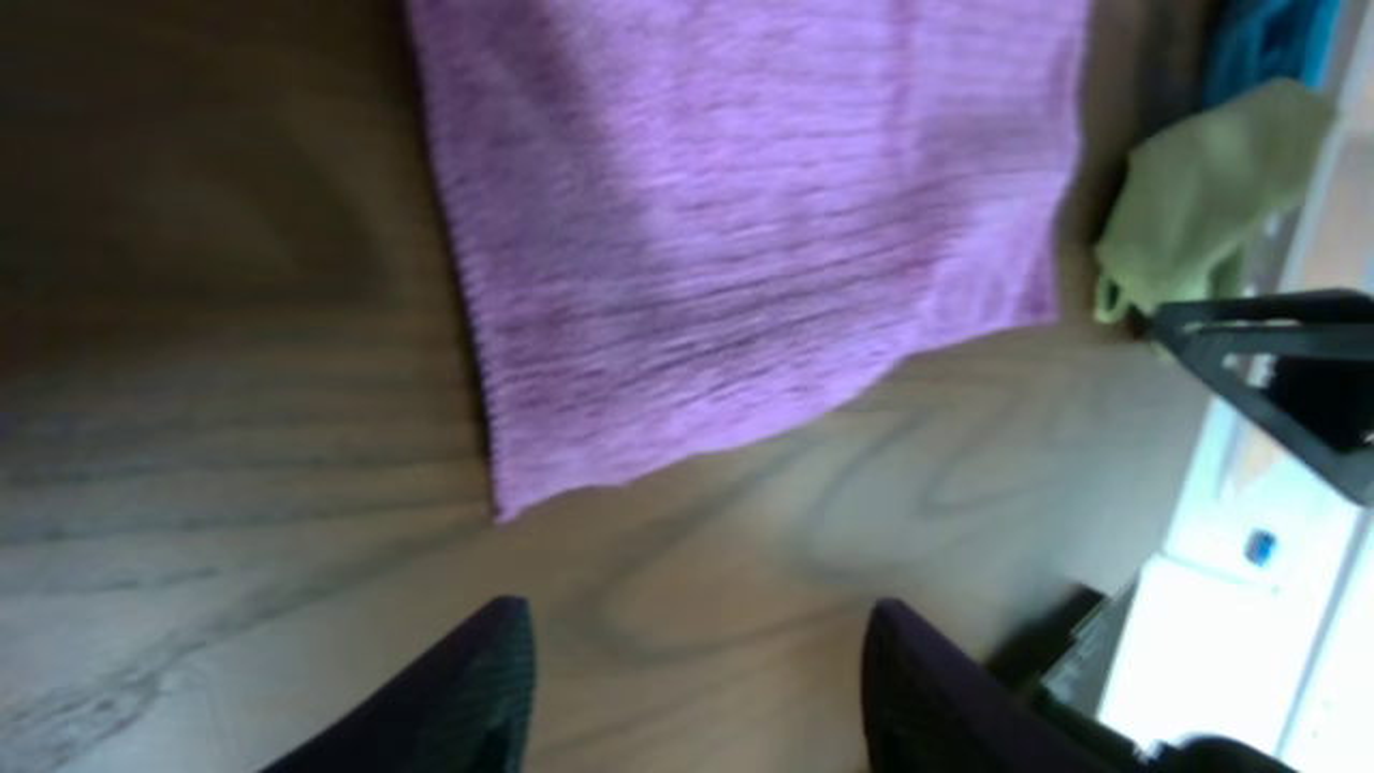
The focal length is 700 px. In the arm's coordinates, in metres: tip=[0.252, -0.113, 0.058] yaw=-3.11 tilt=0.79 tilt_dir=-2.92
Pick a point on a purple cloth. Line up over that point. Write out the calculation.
Purple cloth: pixel (752, 174)
Where the gripper would land: (439, 467)
Gap right in the picture ≈ 0.090 m
Gap up in the picture ≈ 0.057 m
Picture right, in the arm's axes = (cos(yaw), sin(yaw)) = (cos(-3.11), sin(-3.11)) = (-1.000, -0.032)
Picture up, in the arm's axes = (-sin(yaw), cos(yaw)) = (0.032, -1.000)
Move = gap right * picture right + gap up * picture up = 0.090 * (-1.000, -0.032) + 0.057 * (0.032, -1.000) = (-0.088, -0.060) m
Goal = tip + move = (0.252, -0.113) + (-0.088, -0.060) = (0.164, -0.173) m
Length of the move = sqrt((-0.088)^2 + (-0.060)^2) = 0.107 m
Lined up already (within 0.02 m)? 0.107 >= 0.02, so no
